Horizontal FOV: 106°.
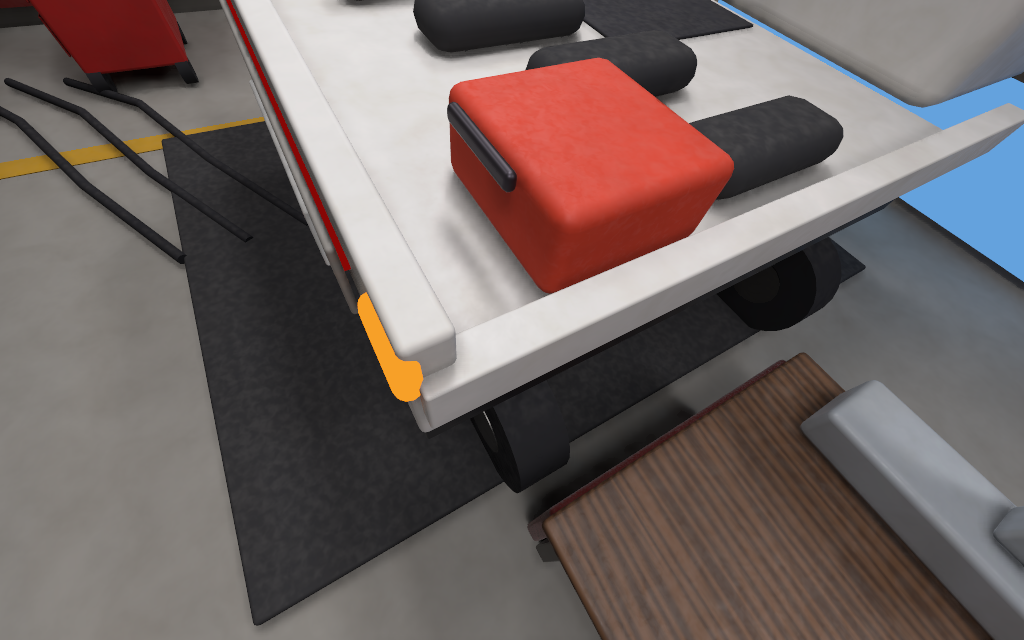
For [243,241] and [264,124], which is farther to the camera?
[264,124]

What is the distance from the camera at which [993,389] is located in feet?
8.842

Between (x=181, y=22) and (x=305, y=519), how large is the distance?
5555 millimetres

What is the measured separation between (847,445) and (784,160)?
1.047m

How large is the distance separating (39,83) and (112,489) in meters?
4.032

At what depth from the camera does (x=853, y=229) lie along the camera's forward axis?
3.498m

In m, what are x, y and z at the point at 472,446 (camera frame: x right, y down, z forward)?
(-0.211, 0.676, 2.068)

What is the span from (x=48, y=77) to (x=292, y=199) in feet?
9.541

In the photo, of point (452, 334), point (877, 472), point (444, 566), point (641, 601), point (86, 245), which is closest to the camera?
point (452, 334)

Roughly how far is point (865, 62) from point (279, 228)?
3.839m

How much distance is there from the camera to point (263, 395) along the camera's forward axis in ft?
6.894

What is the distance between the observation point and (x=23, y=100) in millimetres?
3295

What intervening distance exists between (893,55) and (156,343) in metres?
4.490

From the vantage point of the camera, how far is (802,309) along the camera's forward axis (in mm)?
2329

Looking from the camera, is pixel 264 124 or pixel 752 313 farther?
pixel 264 124

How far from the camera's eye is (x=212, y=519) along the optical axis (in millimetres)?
1825

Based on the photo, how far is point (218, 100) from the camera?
3572mm

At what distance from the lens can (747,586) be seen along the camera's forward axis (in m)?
1.158

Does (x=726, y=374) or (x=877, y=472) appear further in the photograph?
(x=726, y=374)

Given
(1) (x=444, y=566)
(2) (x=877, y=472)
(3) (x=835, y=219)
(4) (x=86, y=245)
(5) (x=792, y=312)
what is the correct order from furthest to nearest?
(4) (x=86, y=245), (5) (x=792, y=312), (1) (x=444, y=566), (3) (x=835, y=219), (2) (x=877, y=472)

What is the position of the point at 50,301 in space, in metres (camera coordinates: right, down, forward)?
(-2.783, -0.112, 2.334)

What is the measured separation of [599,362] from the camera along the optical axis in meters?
2.423

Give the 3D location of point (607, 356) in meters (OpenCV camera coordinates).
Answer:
(0.605, 0.231, 2.453)
